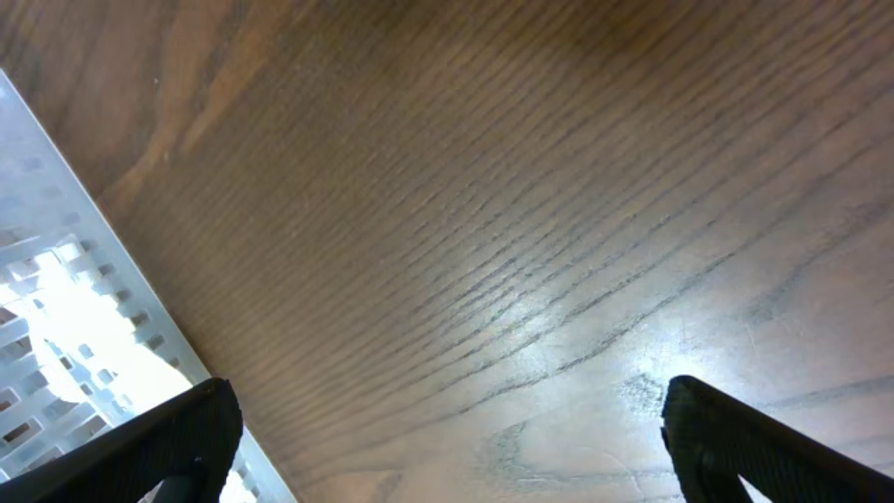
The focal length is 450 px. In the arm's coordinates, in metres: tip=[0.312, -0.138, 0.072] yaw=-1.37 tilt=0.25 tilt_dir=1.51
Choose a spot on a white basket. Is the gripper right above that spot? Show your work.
White basket: pixel (94, 344)
Where the gripper would land: (498, 264)
Gap right in the image ≈ -0.172 m
Gap up in the image ≈ -0.045 m
Image right, in the arm's axes = (cos(yaw), sin(yaw)) = (cos(-1.37), sin(-1.37)) = (0.199, -0.980)
Image up, in the arm's axes = (-sin(yaw), cos(yaw)) = (0.980, 0.199)
Move = gap right × image right + gap up × image up = -0.172 × (0.199, -0.980) + (-0.045) × (0.980, 0.199) = (-0.078, 0.160) m
Goal = tip + move = (0.312, -0.138) + (-0.078, 0.160) = (0.234, 0.022) m
Length of the move = √((-0.078)² + 0.160²) = 0.178 m
Lined up (within 0.02 m)? 0.178 ≥ 0.02, so no
